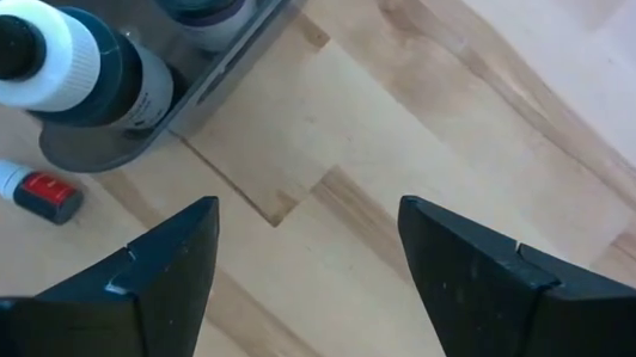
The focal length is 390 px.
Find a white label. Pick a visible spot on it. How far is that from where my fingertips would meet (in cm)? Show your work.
Where the fingertips would meet: at (319, 219), depth ≈ 10.9 cm
White label: at (148, 110), depth ≈ 14.8 cm
Ahead = object depth - fingertip depth = 14.8 - 10.9 = 3.9 cm
Right of the fingertips ≈ -6.1 cm
Down from the fingertips ≈ -3.5 cm
Straight-line distance = √(ahead² + right² + down²) = √(3.9² + (-6.1)² + (-3.5)²) = 8.0 cm
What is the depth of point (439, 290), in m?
0.087
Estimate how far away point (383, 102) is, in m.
0.194
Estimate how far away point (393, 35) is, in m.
0.193
